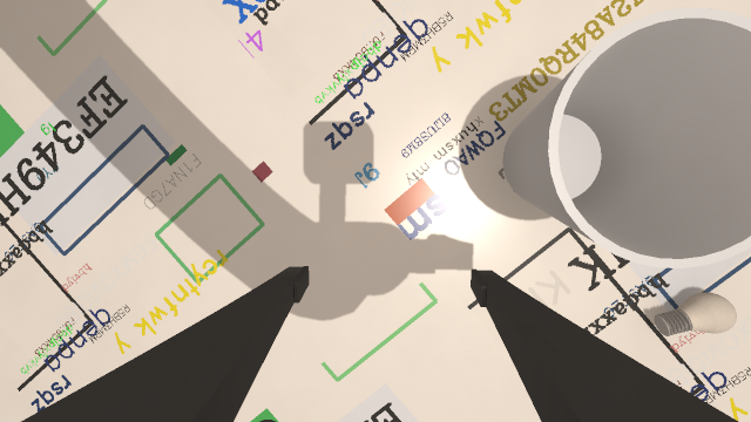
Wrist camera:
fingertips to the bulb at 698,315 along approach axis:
5 cm
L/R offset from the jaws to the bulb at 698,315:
right 16 cm
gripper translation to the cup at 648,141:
right 12 cm, up 5 cm, forward 4 cm
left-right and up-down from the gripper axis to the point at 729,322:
right 17 cm, down 4 cm
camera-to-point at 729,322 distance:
19 cm
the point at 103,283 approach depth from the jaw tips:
7 cm
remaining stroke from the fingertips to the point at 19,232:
8 cm
